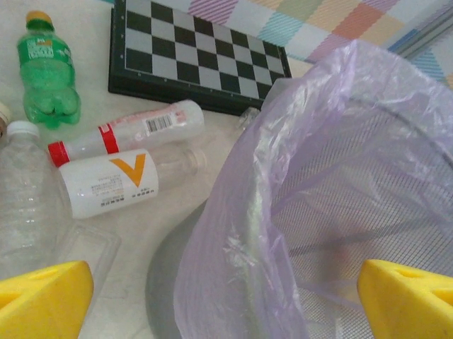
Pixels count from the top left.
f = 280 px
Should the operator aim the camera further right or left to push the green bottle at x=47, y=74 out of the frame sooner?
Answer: right
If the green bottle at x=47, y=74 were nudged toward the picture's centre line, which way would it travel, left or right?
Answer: right
